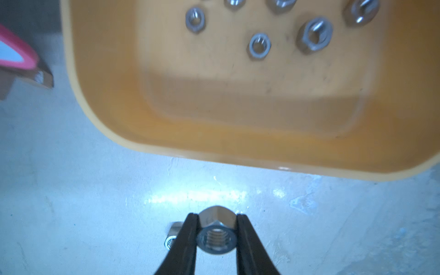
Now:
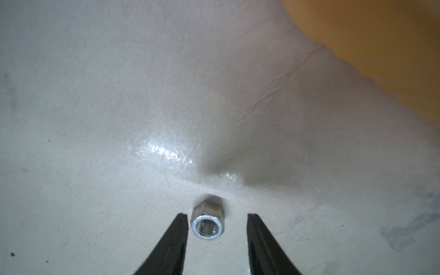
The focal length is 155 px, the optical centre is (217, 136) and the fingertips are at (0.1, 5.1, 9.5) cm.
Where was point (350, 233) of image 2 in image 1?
[272, 214]
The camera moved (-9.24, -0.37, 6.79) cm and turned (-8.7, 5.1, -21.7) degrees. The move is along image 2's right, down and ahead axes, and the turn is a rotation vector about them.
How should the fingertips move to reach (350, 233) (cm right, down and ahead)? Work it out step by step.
Same point in image 1: (272, 214)
Lens distortion: small
Corrected for the turn = (272, 214) rotated by (8.7, -5.1, 21.7) degrees = (229, 197)
Shift in x = 229 − 350 = -121 px
Pixels from centre = 229 − 217 = 12 px
Depth = (focal length × move right − pixels from centre × move ahead) ÷ shift = (155 × (-9.24) − 12 × 6.79) ÷ (-121) = (-1432.2 − 81.48) ÷ (-121) = -1513.68 ÷ (-121) = 12.5 cm
Right of the camera ≈ 10.8 cm
Down from the camera ≈ 7.3 cm
From the fingertips = (right, down, depth) − fingertips = (10.8, 7.3, 12.5) − (0.1, 5.1, 9.5) = (10.7, 2.2, 3.0) cm
Is that point where the fingertips would close? no
